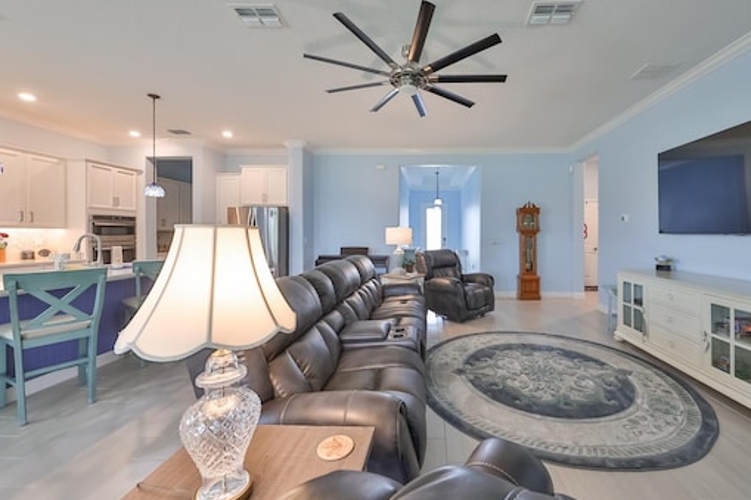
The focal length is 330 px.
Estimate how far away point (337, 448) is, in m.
0.932
